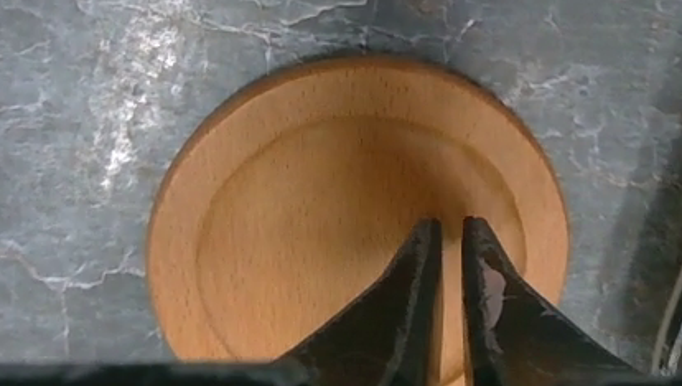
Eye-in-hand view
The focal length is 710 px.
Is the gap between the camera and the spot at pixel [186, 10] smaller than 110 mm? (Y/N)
N.

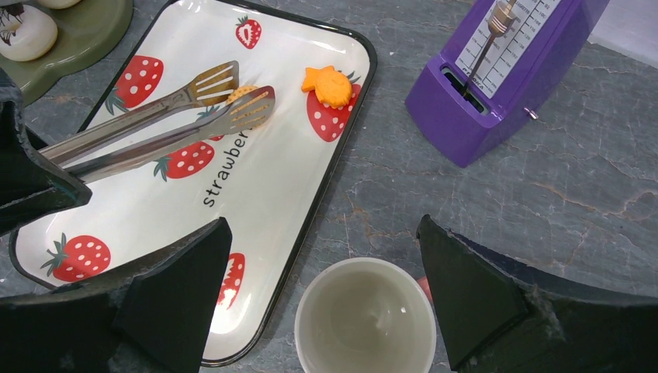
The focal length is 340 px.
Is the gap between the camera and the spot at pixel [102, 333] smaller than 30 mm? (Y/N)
N.

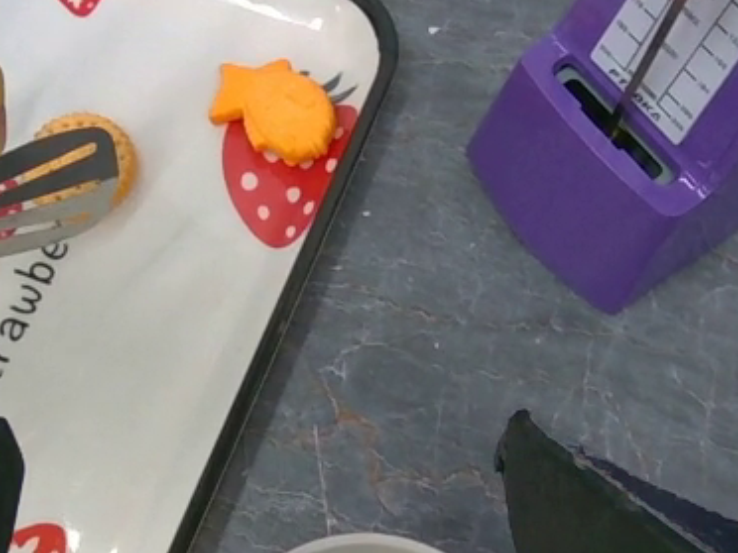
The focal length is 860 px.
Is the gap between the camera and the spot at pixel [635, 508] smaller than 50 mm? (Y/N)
N.

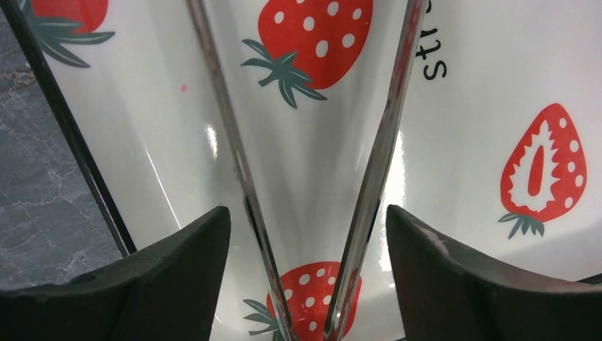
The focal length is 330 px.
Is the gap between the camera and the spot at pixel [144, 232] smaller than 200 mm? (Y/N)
Y.

